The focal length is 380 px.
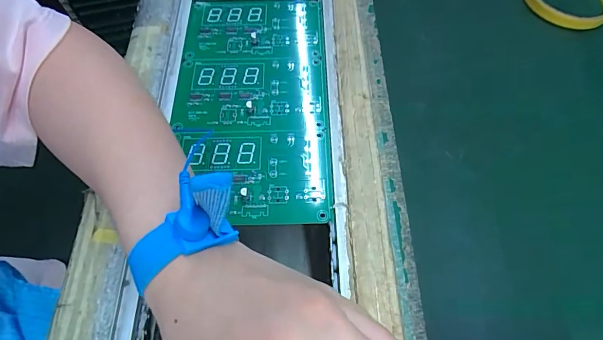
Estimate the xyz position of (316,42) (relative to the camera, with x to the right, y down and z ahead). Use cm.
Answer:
(1.4, -12.0, 35.3)

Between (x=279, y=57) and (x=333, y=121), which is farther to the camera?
(x=279, y=57)

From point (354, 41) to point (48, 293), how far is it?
1.129 ft

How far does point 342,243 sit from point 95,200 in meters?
0.174

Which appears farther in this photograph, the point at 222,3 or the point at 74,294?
the point at 222,3

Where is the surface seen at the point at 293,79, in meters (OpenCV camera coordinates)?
(-0.007, -0.080, 0.331)

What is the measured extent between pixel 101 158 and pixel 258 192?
105 millimetres

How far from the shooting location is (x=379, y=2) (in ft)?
1.170

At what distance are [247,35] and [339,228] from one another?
8.12 inches

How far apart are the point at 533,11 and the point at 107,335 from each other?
43.5cm

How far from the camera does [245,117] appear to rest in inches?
12.31

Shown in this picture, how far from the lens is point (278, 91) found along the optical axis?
32.5cm

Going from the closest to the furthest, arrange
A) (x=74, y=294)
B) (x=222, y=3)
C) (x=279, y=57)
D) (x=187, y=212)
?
1. (x=187, y=212)
2. (x=74, y=294)
3. (x=279, y=57)
4. (x=222, y=3)

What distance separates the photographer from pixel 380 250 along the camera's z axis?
0.813 feet

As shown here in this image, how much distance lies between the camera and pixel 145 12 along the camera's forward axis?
35.7 centimetres

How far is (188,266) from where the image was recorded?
178 millimetres

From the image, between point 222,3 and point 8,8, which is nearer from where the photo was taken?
point 8,8

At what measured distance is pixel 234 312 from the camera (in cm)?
15.4

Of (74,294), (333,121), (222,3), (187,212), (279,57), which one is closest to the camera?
(187,212)

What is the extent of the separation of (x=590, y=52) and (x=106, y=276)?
1.388ft

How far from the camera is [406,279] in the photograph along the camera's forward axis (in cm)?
23.7

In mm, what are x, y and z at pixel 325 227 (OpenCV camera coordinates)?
(17, 40, 270)

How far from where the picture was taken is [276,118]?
0.311m
